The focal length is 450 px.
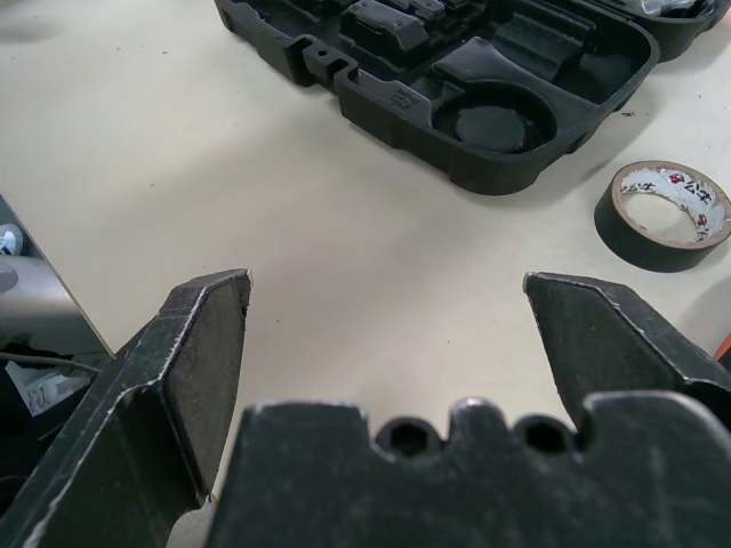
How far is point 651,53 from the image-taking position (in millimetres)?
225

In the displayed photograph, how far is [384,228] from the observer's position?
0.649ft

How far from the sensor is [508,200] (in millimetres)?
204

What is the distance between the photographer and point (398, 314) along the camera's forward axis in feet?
0.573

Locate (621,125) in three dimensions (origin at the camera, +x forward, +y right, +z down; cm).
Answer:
(22.3, 13.1, -7.4)

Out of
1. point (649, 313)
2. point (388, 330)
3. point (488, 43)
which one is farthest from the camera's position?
point (488, 43)

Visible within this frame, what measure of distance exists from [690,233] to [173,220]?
223 mm

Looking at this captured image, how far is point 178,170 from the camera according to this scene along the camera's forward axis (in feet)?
0.724

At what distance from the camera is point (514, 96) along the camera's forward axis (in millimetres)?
222

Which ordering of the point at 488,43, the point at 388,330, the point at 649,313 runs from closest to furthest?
1. the point at 649,313
2. the point at 388,330
3. the point at 488,43

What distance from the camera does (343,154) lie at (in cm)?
22.2

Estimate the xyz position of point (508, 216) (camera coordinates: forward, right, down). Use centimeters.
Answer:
(20.0, 6.6, -2.5)

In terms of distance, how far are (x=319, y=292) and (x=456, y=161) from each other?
85mm

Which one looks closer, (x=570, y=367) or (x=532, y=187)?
(x=570, y=367)

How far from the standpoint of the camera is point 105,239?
0.653 feet

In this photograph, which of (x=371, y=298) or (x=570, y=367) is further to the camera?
(x=371, y=298)

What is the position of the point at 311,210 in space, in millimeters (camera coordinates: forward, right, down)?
(205, -22, -28)

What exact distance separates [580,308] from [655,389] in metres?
0.021

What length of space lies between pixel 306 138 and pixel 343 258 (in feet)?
0.249

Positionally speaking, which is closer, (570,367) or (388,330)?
(570,367)

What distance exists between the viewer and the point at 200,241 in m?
0.197

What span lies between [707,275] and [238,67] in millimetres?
258

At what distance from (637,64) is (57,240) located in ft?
0.972
